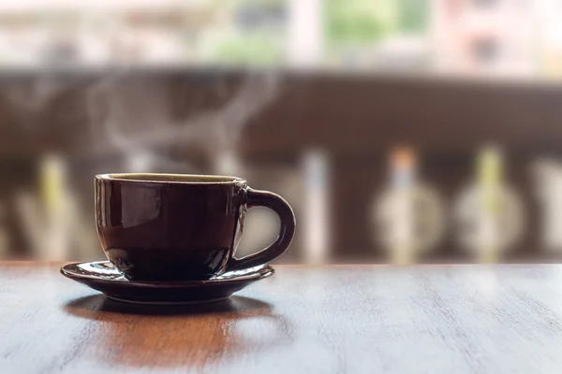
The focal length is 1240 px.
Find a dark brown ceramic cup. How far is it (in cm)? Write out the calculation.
Pixel: (182, 223)
Opposite edges: (96, 220), (294, 227)
Span in the image = sqrt((294 - 96)^2 + (227 - 220)^2) = 198 px
Physical span: about 12.7 cm
Distance from the camera = focal length * physical span / span in the image = 1240 * 12.7 / 198 = 79.5 cm
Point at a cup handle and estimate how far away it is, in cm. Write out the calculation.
Pixel: (283, 232)
Opposite edges: (256, 266), (279, 196)
Span in the image = sqrt((279 - 256)^2 + (266 - 196)^2) = 74 px
Physical span: about 4.9 cm
Distance from the camera = focal length * physical span / span in the image = 1240 * 4.9 / 74 = 82.1 cm
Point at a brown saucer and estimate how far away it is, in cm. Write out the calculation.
Pixel: (162, 289)
Opposite edges: (61, 272), (273, 274)
Span in the image = sqrt((273 - 61)^2 + (274 - 272)^2) = 212 px
Physical span: about 13.4 cm
Distance from the camera = focal length * physical span / span in the image = 1240 * 13.4 / 212 = 78.4 cm
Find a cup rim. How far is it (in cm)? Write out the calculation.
Pixel: (172, 179)
Opposite edges: (96, 177), (245, 180)
Span in the image = sqrt((245 - 96)^2 + (180 - 177)^2) = 149 px
Physical span: about 10.2 cm
Distance from the camera = focal length * physical span / span in the image = 1240 * 10.2 / 149 = 84.9 cm
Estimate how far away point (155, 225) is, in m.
0.784
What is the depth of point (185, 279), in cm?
80.2
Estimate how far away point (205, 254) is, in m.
0.795
